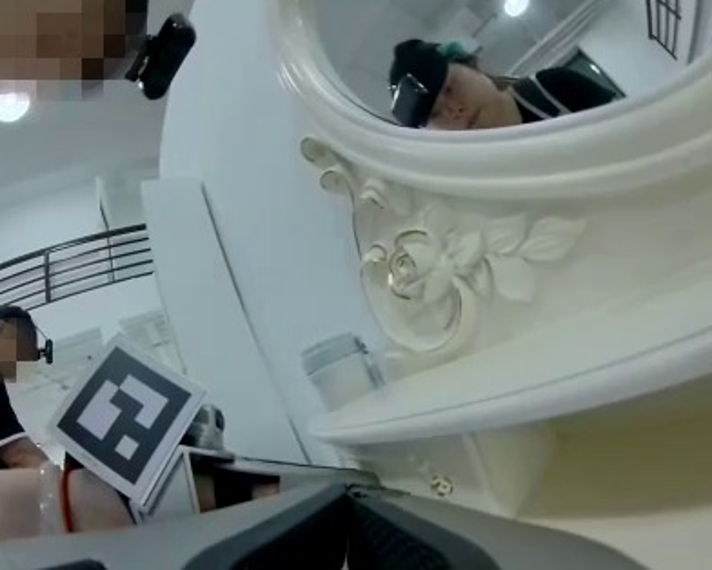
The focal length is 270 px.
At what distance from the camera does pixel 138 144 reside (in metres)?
3.51

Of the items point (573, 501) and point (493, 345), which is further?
point (493, 345)

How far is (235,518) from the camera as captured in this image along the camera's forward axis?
2.32 inches

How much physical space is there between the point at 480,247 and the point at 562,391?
6.39 inches

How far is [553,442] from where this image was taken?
157 millimetres

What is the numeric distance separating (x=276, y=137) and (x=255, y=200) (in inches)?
7.55

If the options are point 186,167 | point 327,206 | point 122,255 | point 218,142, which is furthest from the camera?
point 122,255

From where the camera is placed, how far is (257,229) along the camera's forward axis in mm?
708

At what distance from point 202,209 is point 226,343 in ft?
1.92

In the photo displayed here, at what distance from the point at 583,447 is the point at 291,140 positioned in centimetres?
60.4

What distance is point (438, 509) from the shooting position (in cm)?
6.8

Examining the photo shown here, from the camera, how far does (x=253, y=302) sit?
835mm

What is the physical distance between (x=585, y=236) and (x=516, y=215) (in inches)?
2.03

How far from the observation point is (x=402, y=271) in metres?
0.26

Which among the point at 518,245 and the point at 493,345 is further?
the point at 493,345

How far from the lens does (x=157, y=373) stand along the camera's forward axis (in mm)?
111

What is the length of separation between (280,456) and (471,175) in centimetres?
87.8

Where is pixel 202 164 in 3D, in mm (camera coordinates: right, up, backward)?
(-643, 543, -1081)

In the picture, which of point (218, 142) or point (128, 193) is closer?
point (218, 142)

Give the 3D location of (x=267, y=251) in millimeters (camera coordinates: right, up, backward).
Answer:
(-217, 88, -673)

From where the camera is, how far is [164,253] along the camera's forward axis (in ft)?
2.89

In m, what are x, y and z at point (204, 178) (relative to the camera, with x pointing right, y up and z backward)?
(-0.628, 0.472, -1.075)

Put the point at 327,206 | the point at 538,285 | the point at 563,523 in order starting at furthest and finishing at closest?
the point at 327,206 > the point at 538,285 > the point at 563,523
